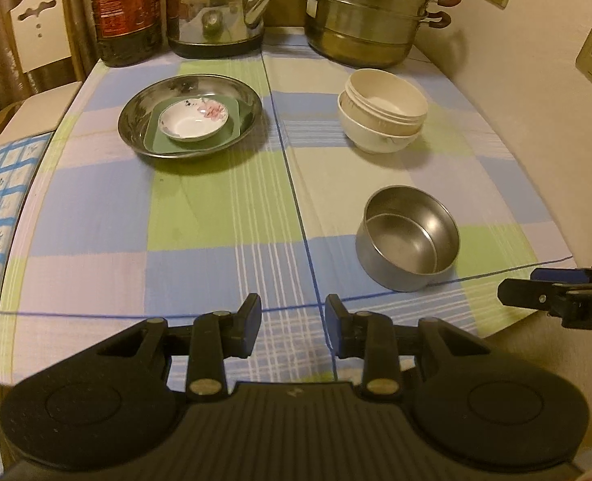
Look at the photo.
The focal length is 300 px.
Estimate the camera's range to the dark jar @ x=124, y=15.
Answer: 394 millimetres
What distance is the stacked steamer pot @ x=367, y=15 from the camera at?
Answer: 445 millimetres
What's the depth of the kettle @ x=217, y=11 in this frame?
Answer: 453 millimetres
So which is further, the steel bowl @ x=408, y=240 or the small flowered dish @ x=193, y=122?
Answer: the small flowered dish
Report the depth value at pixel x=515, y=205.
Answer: 405 millimetres
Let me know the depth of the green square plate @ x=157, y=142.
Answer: 381 millimetres
